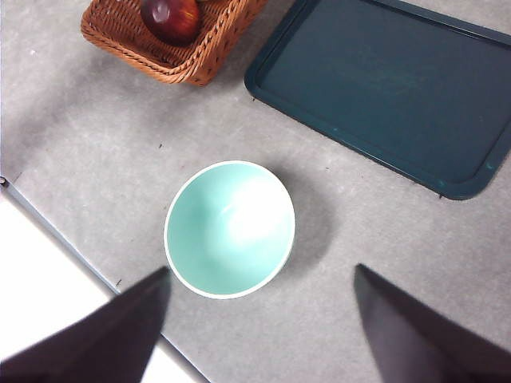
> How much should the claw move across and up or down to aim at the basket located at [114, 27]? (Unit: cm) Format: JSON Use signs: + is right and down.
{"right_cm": -18.5, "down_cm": -9.9}
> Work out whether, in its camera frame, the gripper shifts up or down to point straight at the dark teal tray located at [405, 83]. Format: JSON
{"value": "up"}
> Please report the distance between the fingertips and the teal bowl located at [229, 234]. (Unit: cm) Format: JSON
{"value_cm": 24.7}
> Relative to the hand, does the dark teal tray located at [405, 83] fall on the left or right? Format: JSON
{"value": "right"}
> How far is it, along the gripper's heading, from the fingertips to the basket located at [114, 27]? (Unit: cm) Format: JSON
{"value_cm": 39.3}
